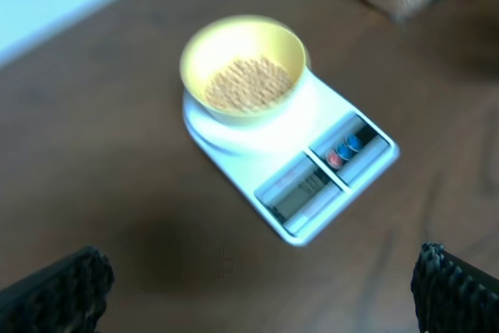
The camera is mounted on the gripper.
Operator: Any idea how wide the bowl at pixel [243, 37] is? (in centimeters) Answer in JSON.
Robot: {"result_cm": 11.3}
